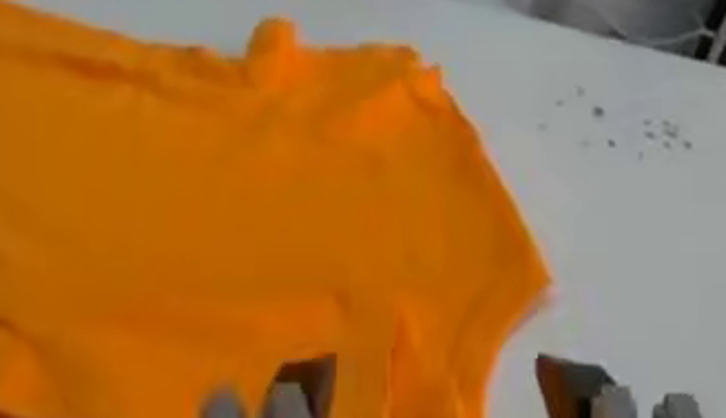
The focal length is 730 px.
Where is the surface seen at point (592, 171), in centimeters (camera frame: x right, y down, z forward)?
(15.1, -2.5, 46.9)

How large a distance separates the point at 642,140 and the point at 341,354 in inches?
12.07

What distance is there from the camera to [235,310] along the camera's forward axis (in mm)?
336

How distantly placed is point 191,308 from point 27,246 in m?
0.086

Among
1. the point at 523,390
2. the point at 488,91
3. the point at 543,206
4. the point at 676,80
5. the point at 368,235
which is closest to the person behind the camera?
the point at 523,390

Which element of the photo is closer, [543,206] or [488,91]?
[543,206]

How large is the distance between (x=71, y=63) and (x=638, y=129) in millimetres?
396

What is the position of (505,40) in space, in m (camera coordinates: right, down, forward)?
(0.122, -0.143, 0.611)

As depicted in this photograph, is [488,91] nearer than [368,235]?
No

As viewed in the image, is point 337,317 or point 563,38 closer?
point 337,317

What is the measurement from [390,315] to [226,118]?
0.600ft

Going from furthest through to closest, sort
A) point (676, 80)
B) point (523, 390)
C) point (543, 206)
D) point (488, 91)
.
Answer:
point (676, 80) → point (488, 91) → point (543, 206) → point (523, 390)

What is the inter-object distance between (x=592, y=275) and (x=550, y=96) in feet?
0.656

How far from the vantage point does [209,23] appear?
1.824ft

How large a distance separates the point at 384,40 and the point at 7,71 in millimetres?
268

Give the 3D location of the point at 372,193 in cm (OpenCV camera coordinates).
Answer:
(0.6, -0.9, 41.9)

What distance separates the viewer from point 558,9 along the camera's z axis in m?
1.865

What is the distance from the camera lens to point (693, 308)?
379 mm

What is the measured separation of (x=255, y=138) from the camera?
1.460 feet

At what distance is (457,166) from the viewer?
445 millimetres

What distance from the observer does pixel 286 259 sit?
36.7 centimetres

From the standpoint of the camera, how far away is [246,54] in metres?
0.508

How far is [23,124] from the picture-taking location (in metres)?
0.424
